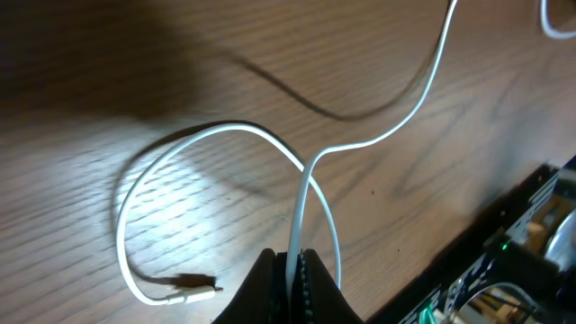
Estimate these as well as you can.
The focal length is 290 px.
* **depth excess of point (x=552, y=43) over point (x=312, y=118):** 14.3 centimetres
* **point (x=121, y=211) depth:** 12.1 centimetres
* **camera proximity point (x=321, y=141) vs point (x=483, y=26):** point (x=321, y=141)
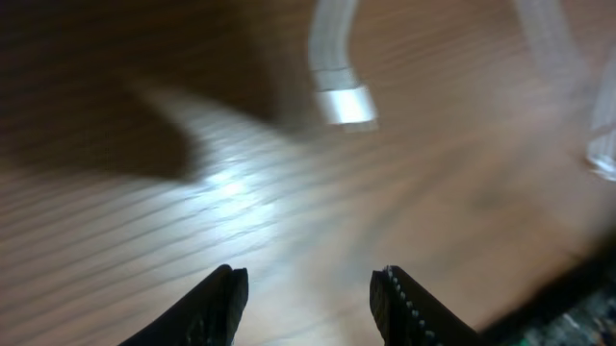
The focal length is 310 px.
* **depth excess of point (x=553, y=229) over point (x=242, y=169):** 13.3 centimetres
* **point (x=603, y=224) depth:** 29.1 centimetres
* **camera proximity point (x=523, y=187) vs point (x=431, y=52):** point (x=431, y=52)
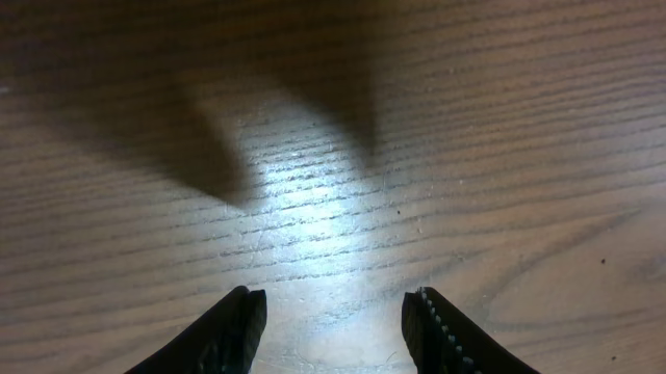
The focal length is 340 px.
* **depth excess of point (x=588, y=135) over point (x=145, y=55):** 3.8 centimetres
* **point (x=99, y=80) depth:** 9.0 centimetres
* **camera proximity point (x=269, y=116) vs point (x=637, y=352):** point (x=269, y=116)
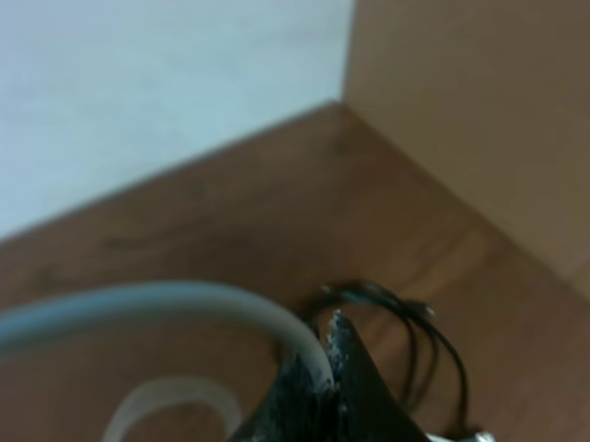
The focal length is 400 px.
* **point (x=23, y=367) depth:** 36.9 centimetres
* **camera proximity point (x=579, y=221) vs point (x=285, y=26):** point (x=579, y=221)
